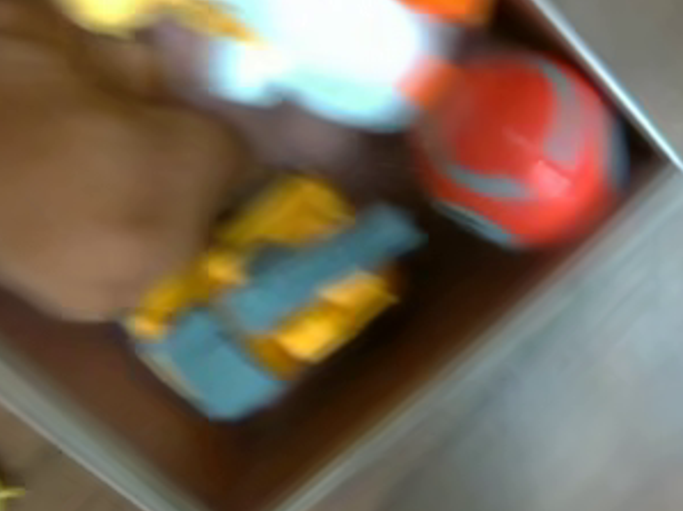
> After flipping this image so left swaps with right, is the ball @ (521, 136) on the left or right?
Left.
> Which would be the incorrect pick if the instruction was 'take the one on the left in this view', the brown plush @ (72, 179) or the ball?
The ball.
